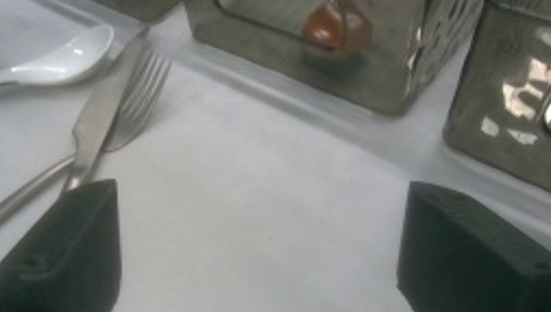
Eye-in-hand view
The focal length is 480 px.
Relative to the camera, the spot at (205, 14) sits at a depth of 28.6cm.
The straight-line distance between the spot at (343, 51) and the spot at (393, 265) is 10.5cm.
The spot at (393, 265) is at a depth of 20.2cm.
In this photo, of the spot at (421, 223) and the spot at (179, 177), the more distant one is the spot at (179, 177).
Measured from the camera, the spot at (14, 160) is 25.4cm away.
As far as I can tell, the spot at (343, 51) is 24.0cm from the camera.
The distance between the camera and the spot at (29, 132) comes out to 26.8cm.
